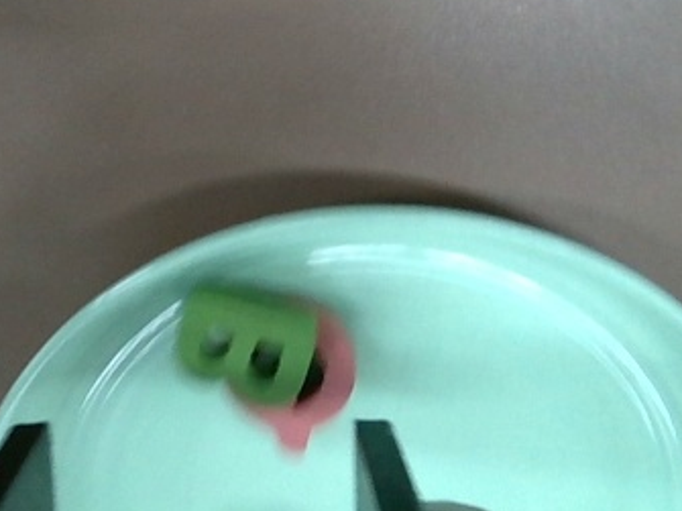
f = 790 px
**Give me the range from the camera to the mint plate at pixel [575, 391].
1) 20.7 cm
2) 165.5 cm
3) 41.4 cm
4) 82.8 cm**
1)

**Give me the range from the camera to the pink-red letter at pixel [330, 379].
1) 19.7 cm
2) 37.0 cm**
1)

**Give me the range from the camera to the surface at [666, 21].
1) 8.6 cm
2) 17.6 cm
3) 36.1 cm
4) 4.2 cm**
2)

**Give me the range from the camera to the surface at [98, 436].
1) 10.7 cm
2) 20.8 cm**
2)

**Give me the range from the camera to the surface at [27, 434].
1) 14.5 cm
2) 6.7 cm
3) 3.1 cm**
1)

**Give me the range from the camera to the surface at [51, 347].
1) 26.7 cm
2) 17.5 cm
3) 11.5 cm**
2)

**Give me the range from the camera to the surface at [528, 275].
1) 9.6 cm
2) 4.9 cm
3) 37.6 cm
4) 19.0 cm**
4)

